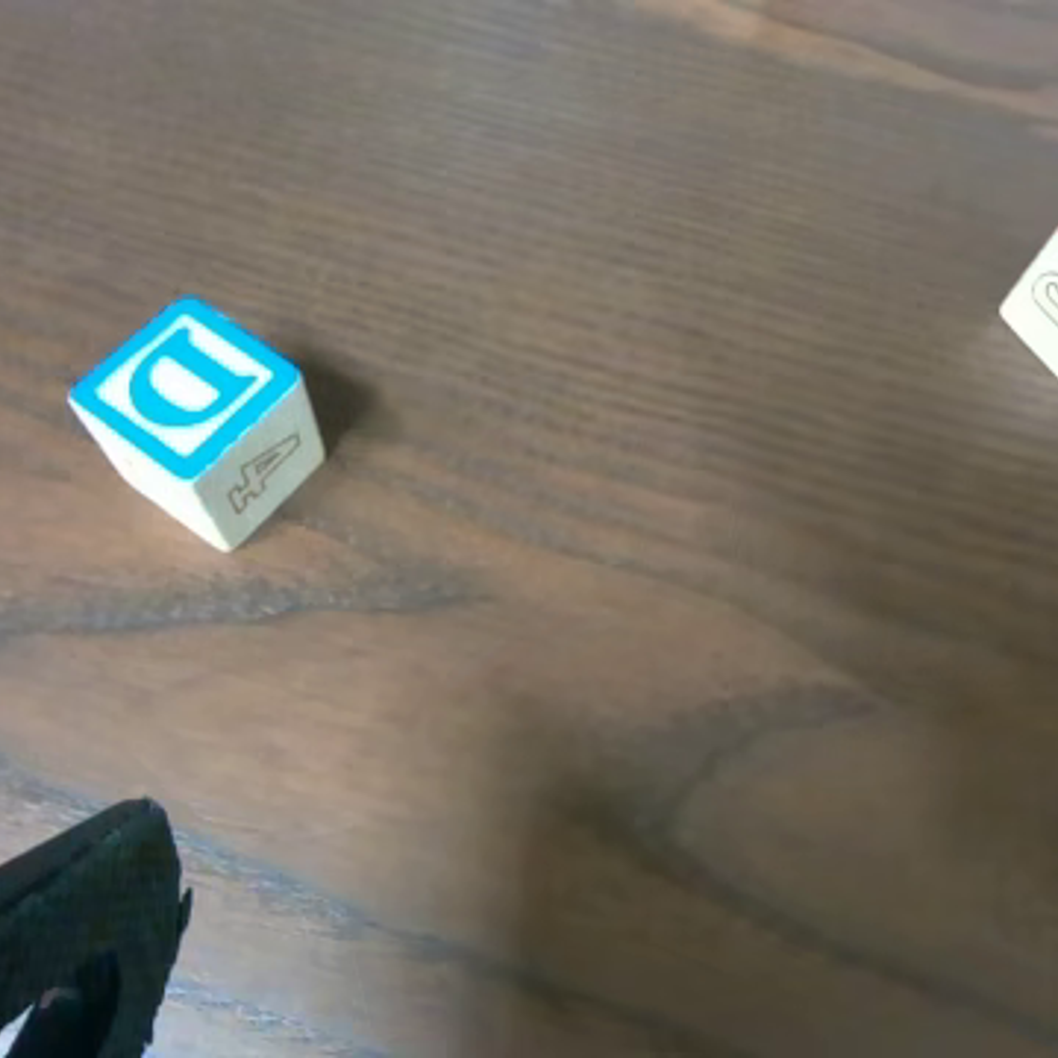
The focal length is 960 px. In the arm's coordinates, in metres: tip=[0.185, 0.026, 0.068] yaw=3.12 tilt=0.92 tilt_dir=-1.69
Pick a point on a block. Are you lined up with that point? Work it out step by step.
Block: pixel (195, 409)
Going straight down, the gripper lands at: (573, 938)
Error right in the picture ≈ -0.071 m
Error up in the picture ≈ 0.081 m
Picture right, in the arm's axes = (cos(yaw), sin(yaw)) = (cos(3.12), sin(3.12)) = (-1.000, 0.022)
Picture up, in the arm's axes = (-sin(yaw), cos(yaw)) = (-0.022, -1.000)
Move = error right × picture right + error up × picture up = -0.071 × (-1.000, 0.022) + 0.081 × (-0.022, -1.000) = (0.069, -0.083) m
New position = tip + move = (0.185, 0.026) + (0.069, -0.083) = (0.254, -0.057) m
Length of the move = √(0.069² + (-0.083)²) = 0.108 m
Lined up (within 0.02 m)? 0.108 ≥ 0.02, so no
